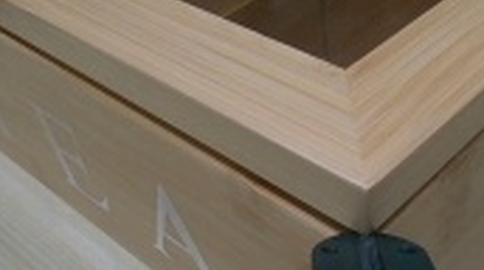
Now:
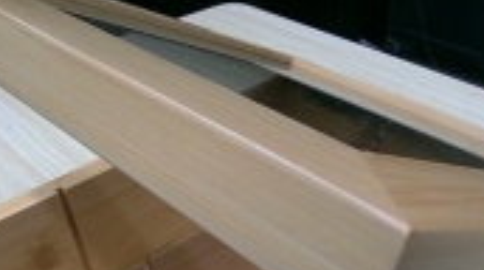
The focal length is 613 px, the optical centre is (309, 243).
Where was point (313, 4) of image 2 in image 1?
out of view
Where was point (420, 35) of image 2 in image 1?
out of view
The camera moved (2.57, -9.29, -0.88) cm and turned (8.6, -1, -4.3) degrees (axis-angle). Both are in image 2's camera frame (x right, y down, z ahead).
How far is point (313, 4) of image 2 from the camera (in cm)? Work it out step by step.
Match in image 1: out of view, so can't triangulate
Depth ≈ 170.0 cm
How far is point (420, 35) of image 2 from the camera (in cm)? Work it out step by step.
Match in image 1: out of view, so can't triangulate
Depth ≈ 192.1 cm
